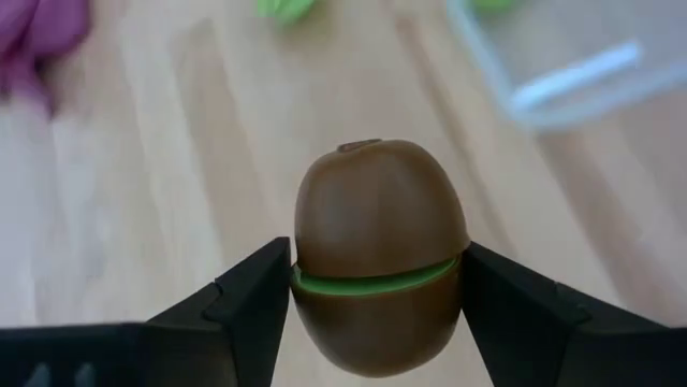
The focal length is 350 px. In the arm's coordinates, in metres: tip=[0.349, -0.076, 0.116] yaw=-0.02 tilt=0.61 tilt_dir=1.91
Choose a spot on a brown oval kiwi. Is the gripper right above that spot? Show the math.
Brown oval kiwi: at (378, 253)
Where the gripper would land: (378, 257)
Error right in the picture: about 0.003 m
Error up in the picture: about 0.000 m
Picture right, in the arm's axes = (cos(yaw), sin(yaw)) = (cos(-0.02), sin(-0.02)) = (1.000, -0.020)
Picture up, in the arm's axes = (-sin(yaw), cos(yaw)) = (0.020, 1.000)
Move = error right * picture right + error up * picture up = 0.003 * (1.000, -0.020) + 0.000 * (0.020, 1.000) = (0.003, 0.000) m
Target = tip + move = (0.349, -0.076) + (0.003, 0.000) = (0.352, -0.076) m
Length of the move = sqrt(0.003^2 + 0.000^2) = 0.003 m
Lined up (within 0.02 m)? 0.003 < 0.02, so yes
